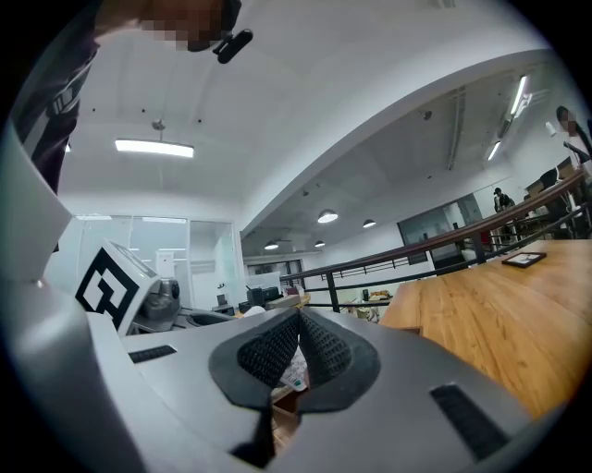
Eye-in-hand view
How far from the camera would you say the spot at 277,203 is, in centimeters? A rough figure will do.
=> roughly 268 centimeters
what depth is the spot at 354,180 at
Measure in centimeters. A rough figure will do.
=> roughly 484 centimeters
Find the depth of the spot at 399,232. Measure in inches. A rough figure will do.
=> roughly 249 inches
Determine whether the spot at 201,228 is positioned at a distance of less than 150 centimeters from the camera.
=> no
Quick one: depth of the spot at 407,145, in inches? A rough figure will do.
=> roughly 127 inches
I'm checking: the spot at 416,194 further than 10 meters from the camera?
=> no
